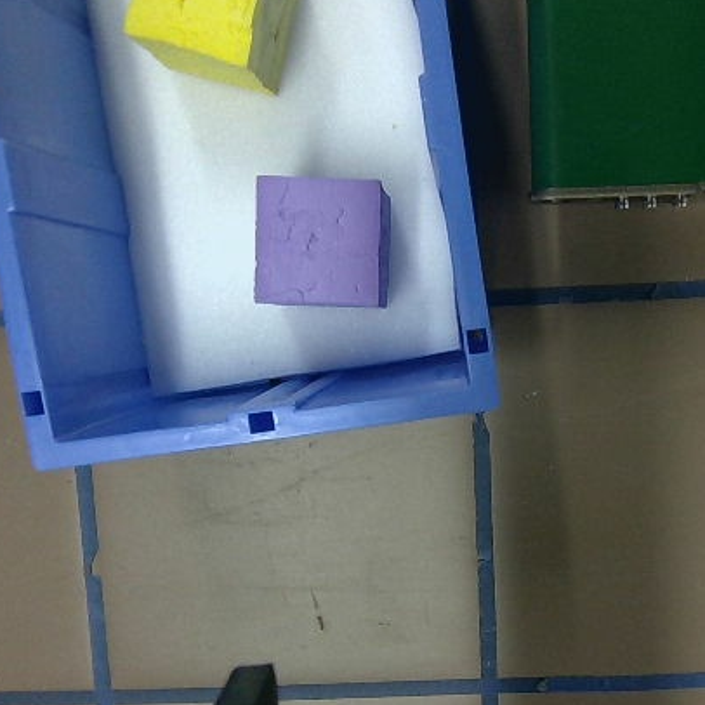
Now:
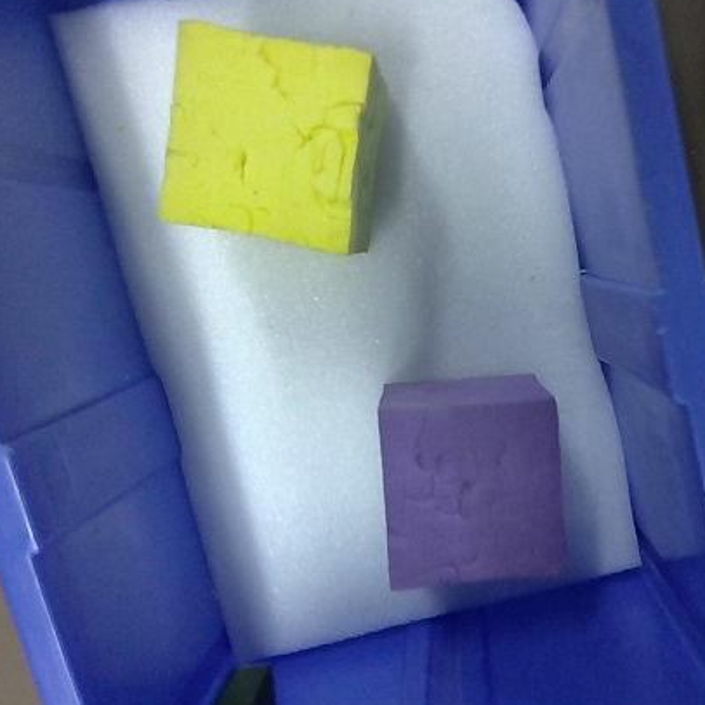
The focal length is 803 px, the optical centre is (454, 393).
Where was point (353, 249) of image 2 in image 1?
[256, 73]
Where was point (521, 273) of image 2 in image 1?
[386, 123]
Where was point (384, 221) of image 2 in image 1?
[291, 76]
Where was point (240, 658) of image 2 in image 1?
[156, 392]
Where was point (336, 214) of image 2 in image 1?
[240, 38]
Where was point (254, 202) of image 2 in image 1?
[187, 26]
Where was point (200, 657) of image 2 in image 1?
[124, 368]
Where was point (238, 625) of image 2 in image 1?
[158, 368]
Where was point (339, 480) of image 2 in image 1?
[242, 264]
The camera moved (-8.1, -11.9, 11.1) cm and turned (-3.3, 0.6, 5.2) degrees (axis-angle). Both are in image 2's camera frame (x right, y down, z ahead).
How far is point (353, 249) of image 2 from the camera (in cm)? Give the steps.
Same point in image 1: (256, 73)
Lens distortion: small
With the camera's turn undone = (256, 73) rotated by (3.3, -0.6, -5.2) degrees = (211, 38)
Shift in y = 38 - 249 = -211 px
Pixels from centre = 38 - 393 = -355 px
Depth = (focal length * move down - pixels from centre * move ahead) / shift = (803 * (-11.9) - (-355) * 11.1) / (-211) = (-9555.7 - (-3940.5)) / (-211) = -5615.2 / (-211) = 26.6 cm
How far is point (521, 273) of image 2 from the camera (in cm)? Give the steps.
Same point in image 1: (386, 123)
Lens distortion: small
With the camera's turn undone = (386, 123) rotated by (3.3, -0.6, -5.2) degrees = (349, 78)
Shift in y = 78 - 273 = -195 px
Pixels from centre = 78 - 393 = -315 px
Depth = (focal length * move down - pixels from centre * move ahead) / shift = (803 * (-11.9) - (-315) * 11.1) / (-195) = (-9555.7 - (-3496.5)) / (-195) = -6059.2 / (-195) = 31.1 cm
